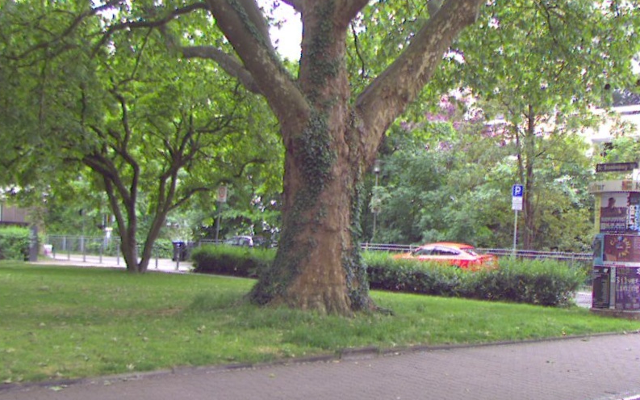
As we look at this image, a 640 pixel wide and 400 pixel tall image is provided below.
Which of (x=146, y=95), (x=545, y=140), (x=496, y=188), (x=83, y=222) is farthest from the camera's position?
(x=83, y=222)

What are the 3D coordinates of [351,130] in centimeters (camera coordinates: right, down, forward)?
(47, -103, 1266)

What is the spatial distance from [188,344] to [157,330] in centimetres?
103

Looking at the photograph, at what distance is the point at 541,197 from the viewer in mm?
32839

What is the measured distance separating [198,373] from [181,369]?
0.78 feet

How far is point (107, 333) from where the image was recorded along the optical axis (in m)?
9.83

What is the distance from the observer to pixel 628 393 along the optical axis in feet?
28.6

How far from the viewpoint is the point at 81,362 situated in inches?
315

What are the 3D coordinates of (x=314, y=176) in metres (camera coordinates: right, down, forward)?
(-0.09, -0.34, 12.25)

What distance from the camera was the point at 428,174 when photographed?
35.2m

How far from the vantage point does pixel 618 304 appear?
53.8 feet

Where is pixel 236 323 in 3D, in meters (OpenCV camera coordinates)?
(-1.15, 1.64, 10.89)

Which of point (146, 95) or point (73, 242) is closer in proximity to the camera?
point (146, 95)

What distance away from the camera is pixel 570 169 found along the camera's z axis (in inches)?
1511

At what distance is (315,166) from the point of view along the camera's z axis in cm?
1218

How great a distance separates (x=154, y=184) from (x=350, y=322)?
2123cm

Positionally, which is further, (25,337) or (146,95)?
(146,95)

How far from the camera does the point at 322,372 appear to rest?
871 centimetres

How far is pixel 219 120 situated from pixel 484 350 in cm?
1674

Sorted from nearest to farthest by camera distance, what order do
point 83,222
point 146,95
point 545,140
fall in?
point 146,95 < point 545,140 < point 83,222

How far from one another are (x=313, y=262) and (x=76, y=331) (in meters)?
3.82

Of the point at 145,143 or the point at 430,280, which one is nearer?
the point at 430,280

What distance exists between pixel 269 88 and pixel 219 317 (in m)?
3.28
